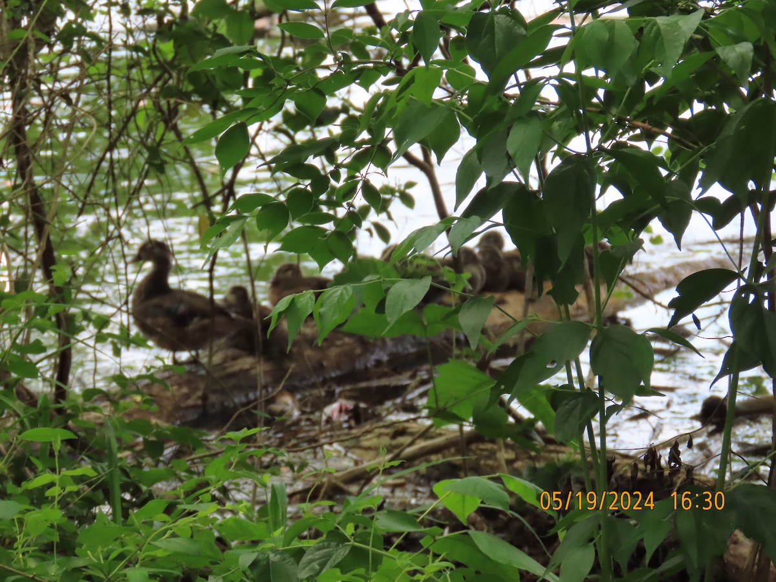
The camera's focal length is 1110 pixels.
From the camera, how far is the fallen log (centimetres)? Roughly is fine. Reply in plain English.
Approximately 342 cm.
